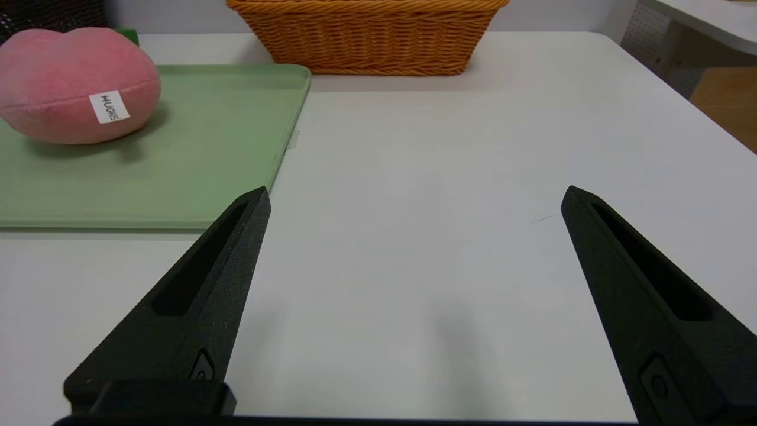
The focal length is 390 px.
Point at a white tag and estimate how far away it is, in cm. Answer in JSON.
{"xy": [106, 101], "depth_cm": 29.4}
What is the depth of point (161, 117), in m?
0.38
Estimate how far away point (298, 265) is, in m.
0.24
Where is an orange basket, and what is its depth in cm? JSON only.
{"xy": [377, 37], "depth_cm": 40.8}
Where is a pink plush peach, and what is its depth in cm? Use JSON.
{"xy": [80, 78], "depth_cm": 28.9}
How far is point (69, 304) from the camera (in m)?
0.22
